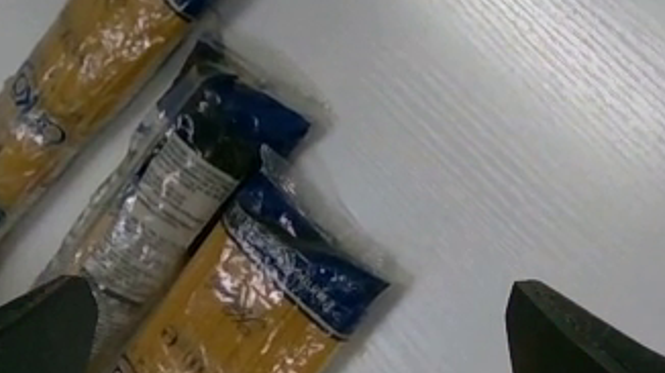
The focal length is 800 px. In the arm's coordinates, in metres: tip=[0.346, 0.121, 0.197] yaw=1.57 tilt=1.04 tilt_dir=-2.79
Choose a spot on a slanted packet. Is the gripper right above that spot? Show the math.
Slanted packet: at (221, 113)
Spot straight below the gripper: (558, 274)
Offset right in the image ≈ -0.140 m
Offset up in the image ≈ 0.070 m
Image right, in the arm's axes = (cos(yaw), sin(yaw)) = (cos(1.57), sin(1.57)) = (0.001, 1.000)
Image up, in the arm's axes = (-sin(yaw), cos(yaw)) = (-1.000, 0.001)
Move = offset right × image right + offset up × image up = -0.140 × (0.001, 1.000) + 0.070 × (-1.000, 0.001) = (-0.070, -0.140) m
New position = tip + move = (0.346, 0.121) + (-0.070, -0.140) = (0.276, -0.019) m
Distance to move = √((-0.070)² + (-0.140)²) = 0.157 m
Lined up (within 0.02 m)? 0.157 ≥ 0.02, so no
